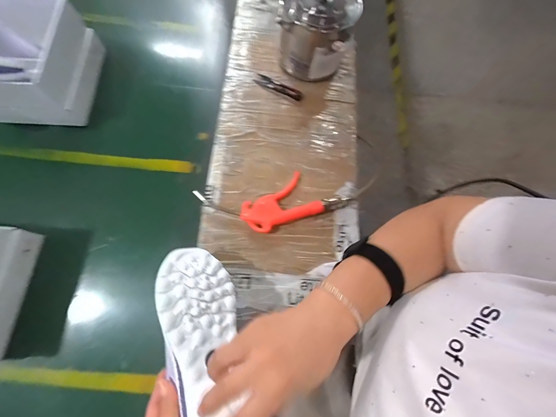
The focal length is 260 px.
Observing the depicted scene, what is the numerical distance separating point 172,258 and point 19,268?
27.9cm

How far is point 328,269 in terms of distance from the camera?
0.420 metres

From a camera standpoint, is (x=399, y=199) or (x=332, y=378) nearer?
(x=332, y=378)

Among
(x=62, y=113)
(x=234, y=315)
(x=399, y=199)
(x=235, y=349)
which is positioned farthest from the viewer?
(x=399, y=199)

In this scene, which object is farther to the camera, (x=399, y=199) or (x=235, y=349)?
(x=399, y=199)

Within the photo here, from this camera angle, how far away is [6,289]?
1.273ft

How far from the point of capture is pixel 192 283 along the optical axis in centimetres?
31.7

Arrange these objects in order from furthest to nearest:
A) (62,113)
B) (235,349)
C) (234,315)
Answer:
(62,113) > (234,315) > (235,349)

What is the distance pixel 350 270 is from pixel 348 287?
18 mm

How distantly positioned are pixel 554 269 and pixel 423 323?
0.100 m

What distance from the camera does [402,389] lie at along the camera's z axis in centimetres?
20.7

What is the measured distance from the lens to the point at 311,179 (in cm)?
47.1

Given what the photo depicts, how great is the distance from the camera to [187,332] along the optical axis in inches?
10.96

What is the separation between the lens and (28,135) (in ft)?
1.604

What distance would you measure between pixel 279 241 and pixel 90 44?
53.3 centimetres

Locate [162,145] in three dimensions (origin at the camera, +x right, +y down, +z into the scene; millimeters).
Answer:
(-255, -139, 569)

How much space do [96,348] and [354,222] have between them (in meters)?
0.458

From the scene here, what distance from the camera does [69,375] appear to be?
0.379 meters

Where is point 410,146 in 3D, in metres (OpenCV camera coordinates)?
(0.707, -0.330, 1.380)

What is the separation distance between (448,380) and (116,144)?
0.640 m

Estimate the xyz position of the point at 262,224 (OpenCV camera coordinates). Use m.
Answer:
(-0.024, 0.025, 0.416)

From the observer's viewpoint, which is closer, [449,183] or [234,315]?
[234,315]

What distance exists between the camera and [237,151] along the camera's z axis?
47.3 centimetres
